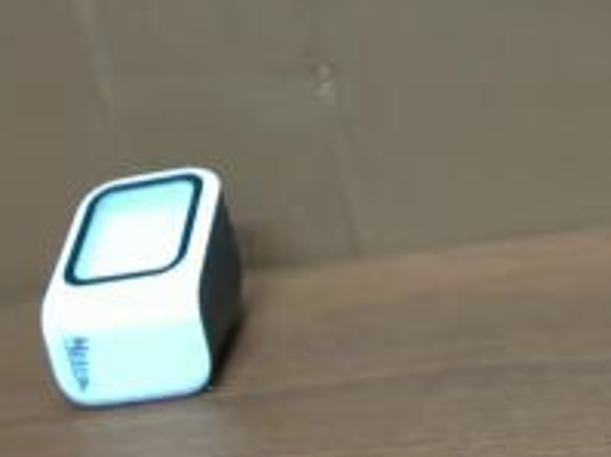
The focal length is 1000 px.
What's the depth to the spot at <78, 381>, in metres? Depth: 0.543 m.
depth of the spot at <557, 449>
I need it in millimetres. Somewhere near 411 mm.
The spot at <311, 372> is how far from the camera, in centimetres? It's 52.5 cm away.
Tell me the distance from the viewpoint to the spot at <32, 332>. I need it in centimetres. Somewhere near 66.8 cm.
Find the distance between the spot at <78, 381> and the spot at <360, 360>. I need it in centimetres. Close to 15.2 cm.
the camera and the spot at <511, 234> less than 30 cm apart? nope
